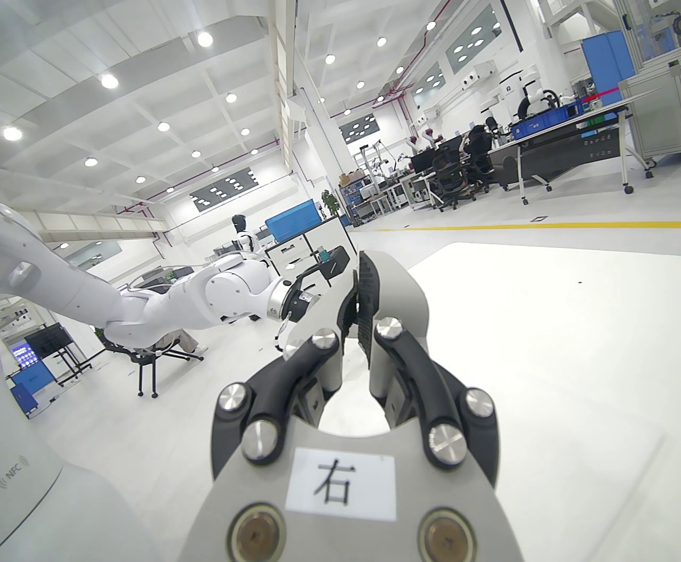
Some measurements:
depth from camera for the surface at (438, 65)
Use meters. Just the number. 5.81
Find the distance between the surface at (504, 491) and the camera. Use meters. Just the number. 0.19
Which has the larger distance to the camera, the surface at (505, 348) or the surface at (533, 175)? surface at (533, 175)
what is distance of the surface at (136, 390) to the camera
Use meters. Just the number. 3.26
Let me know the depth of the surface at (188, 361). Use meters. Just the number. 3.62
Need depth of the surface at (237, 52) from the camera. Use meters. Just the number. 3.43
